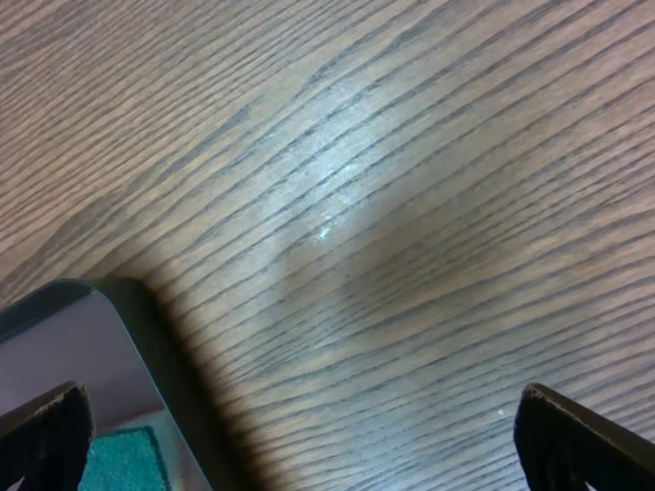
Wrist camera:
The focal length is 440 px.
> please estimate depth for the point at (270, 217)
That's 8.5 inches.
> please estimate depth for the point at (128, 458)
That's 9.2 inches.
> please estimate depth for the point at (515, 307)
That's 8.2 inches.
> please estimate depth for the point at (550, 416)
That's 3.3 inches.
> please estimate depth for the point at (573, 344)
That's 8.2 inches.
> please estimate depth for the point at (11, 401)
That's 9.4 inches.
